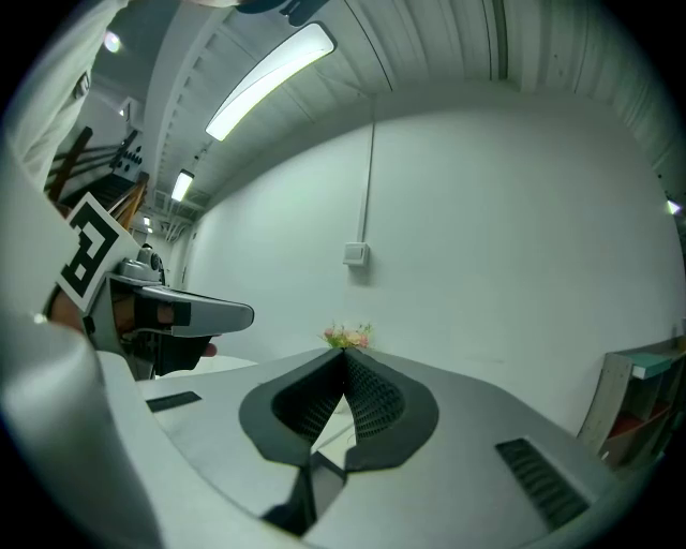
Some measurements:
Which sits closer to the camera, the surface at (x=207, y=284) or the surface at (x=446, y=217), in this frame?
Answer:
The surface at (x=446, y=217)
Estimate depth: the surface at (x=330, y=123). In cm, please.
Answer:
102.4 cm
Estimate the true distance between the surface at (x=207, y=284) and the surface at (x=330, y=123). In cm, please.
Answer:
208.9 cm
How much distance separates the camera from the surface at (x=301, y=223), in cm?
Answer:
88.8 cm
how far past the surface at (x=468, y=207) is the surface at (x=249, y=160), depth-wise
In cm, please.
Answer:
128.6 cm
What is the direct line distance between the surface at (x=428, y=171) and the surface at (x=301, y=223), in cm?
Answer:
69.0 cm
